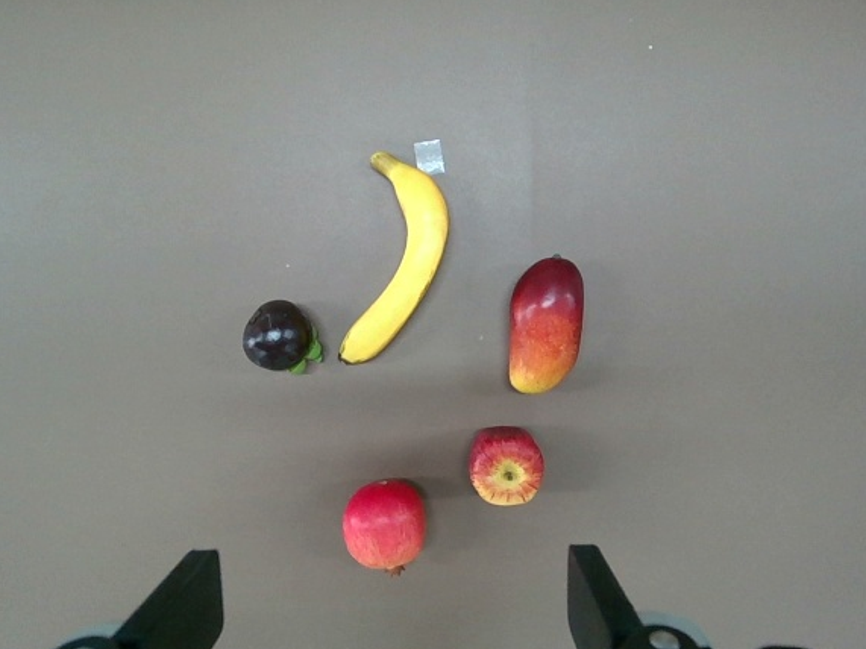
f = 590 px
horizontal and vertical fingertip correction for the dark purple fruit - Left by 12.6 centimetres and up by 3.3 centimetres
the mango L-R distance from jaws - Right by 10.4 centimetres
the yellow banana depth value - 51.4 centimetres
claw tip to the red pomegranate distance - 36.6 centimetres
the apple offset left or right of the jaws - Right by 7.2 centimetres
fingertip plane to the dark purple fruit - 34.3 centimetres
